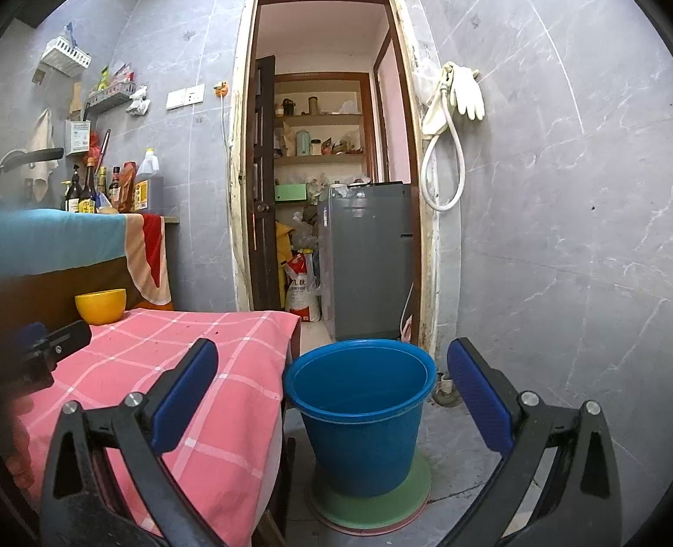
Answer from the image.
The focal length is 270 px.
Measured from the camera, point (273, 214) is 65.2in away.
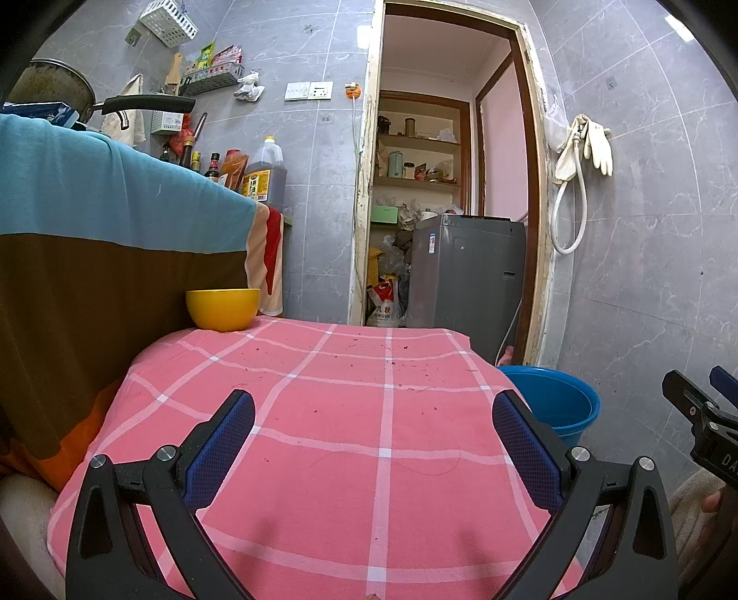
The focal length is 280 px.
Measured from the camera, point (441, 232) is 47.8in away.
